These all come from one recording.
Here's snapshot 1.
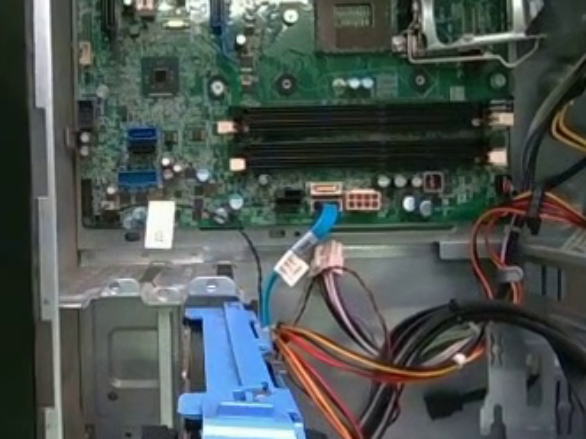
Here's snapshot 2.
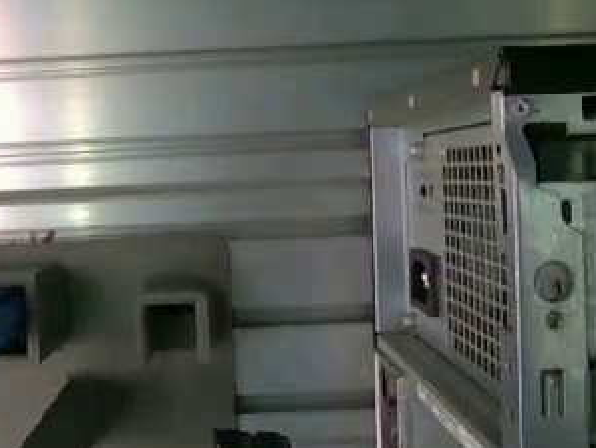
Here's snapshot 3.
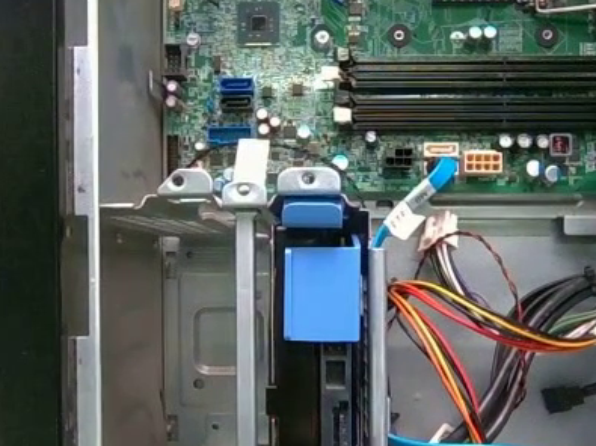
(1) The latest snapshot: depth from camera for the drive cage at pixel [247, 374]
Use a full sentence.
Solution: The drive cage at pixel [247, 374] sits 6.5 inches from the camera.
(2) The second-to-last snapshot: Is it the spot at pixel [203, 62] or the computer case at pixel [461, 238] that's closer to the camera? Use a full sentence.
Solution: Weighing the spot at pixel [203, 62] against the computer case at pixel [461, 238] for camera distance, the nearer is the computer case at pixel [461, 238].
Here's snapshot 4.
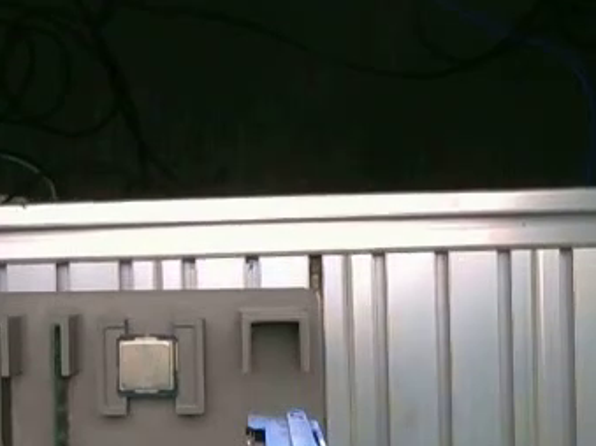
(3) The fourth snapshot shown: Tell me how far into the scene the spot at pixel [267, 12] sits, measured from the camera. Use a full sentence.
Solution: From the lens, the spot at pixel [267, 12] is about 51.7 inches away.
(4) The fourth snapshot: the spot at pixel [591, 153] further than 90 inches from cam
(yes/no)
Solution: No
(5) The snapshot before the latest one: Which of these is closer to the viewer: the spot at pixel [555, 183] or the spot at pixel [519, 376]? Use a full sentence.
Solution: From the camera's viewpoint, the closer of the spot at pixel [555, 183] and the spot at pixel [519, 376] is the spot at pixel [519, 376].
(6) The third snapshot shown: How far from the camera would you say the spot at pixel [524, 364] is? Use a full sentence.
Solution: The z-distance from the camera to the spot at pixel [524, 364] is 9.8 inches.
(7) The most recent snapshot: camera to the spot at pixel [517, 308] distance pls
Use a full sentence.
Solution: The distance from the camera to the spot at pixel [517, 308] comes out to 17.5 inches.
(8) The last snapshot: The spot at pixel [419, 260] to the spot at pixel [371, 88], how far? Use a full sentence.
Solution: Measured point to point, the spot at pixel [419, 260] and the spot at pixel [371, 88] are 36.0 inches apart.
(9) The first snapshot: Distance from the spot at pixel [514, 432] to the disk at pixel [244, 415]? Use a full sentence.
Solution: A string stretched from the disk at pixel [244, 415] to the spot at pixel [514, 432] would measure 10.6 inches.
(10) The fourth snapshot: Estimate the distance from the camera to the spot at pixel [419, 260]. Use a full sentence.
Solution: In camera coordinates, the spot at pixel [419, 260] has a depth of 17.5 inches.
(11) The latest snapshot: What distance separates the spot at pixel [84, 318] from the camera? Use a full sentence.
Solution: The distance from the camera to the spot at pixel [84, 318] comes out to 16.4 inches.
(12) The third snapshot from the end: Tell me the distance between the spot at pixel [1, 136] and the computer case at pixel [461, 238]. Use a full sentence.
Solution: The 3D distance between the spot at pixel [1, 136] and the computer case at pixel [461, 238] comes to 8.2 inches.
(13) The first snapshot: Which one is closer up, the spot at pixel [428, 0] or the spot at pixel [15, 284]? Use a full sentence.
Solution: Between the spot at pixel [428, 0] and the spot at pixel [15, 284], the one closer to the camera is the spot at pixel [15, 284].
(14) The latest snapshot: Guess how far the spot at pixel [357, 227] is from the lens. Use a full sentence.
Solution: The range from the camera to the spot at pixel [357, 227] is 17.5 inches.
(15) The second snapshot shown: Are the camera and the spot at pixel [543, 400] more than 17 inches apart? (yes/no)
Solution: No
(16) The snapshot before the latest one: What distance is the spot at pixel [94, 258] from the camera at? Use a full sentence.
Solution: The scene depth at the spot at pixel [94, 258] is 6.2 inches.
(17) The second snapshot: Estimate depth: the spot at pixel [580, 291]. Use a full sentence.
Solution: The camera is separated from the spot at pixel [580, 291] by 7.8 inches.
